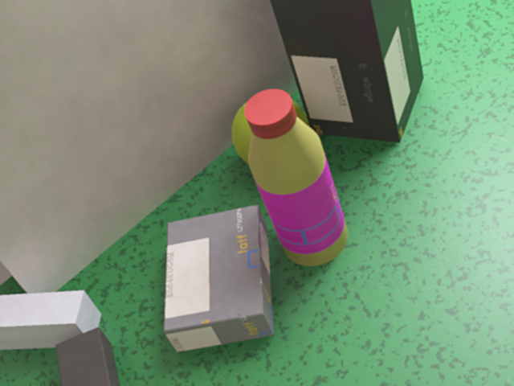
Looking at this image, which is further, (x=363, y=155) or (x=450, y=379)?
(x=363, y=155)

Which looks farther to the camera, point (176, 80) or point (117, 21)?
point (176, 80)

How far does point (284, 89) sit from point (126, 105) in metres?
0.156

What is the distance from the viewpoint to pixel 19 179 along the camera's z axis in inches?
23.73

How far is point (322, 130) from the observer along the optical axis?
701 millimetres

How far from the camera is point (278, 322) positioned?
0.606 m

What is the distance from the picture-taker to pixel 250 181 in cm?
69.4

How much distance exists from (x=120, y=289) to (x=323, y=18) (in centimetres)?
24.7

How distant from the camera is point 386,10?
607 millimetres

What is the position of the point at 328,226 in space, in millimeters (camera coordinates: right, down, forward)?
(48, 23, 602)

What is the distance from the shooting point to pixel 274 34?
696mm

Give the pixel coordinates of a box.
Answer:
[218, 280]

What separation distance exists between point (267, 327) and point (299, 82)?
189 mm

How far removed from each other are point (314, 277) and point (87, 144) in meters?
0.185

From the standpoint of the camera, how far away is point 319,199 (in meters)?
0.580

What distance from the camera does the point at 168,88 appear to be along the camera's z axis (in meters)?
0.651

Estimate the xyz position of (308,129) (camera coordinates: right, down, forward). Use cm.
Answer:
(3.3, -4.0, 56.2)

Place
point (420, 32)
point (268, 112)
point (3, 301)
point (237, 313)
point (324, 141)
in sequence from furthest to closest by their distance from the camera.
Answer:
point (420, 32) > point (324, 141) > point (3, 301) > point (237, 313) > point (268, 112)
